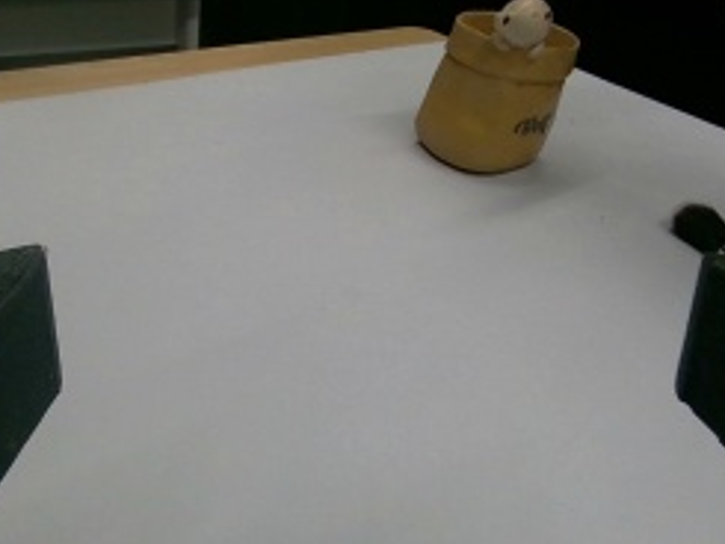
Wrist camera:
the cup located at [495, 107] depth (from camera) (inches): 14
spatial distance point [545, 391] to the cup located at [495, 107] (inches): 7
point [406, 294] depth estimate (inches): 11
